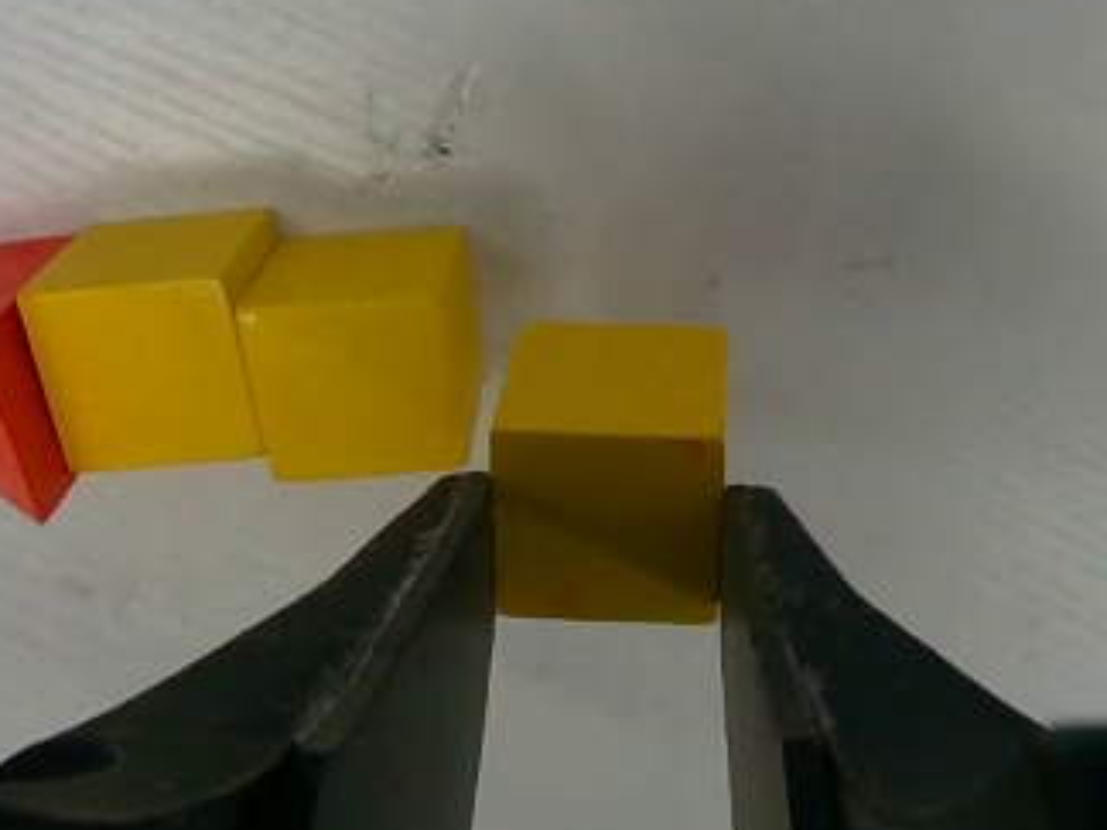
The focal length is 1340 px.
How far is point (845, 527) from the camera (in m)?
0.203
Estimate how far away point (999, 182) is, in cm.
18.0
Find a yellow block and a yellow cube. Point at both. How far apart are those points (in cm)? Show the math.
Yellow block: pixel (131, 315), depth ≈ 15.6 cm
Yellow cube: pixel (609, 435), depth ≈ 13.7 cm
Offset in the image plane ≈ 5.8 cm
Depth offset = 15.6 − 13.7 = 1.9 cm
Distance = √(offset in the image plane² + depth offset²) = √(5.8² + 1.9²) = 6.1 cm
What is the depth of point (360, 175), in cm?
17.6
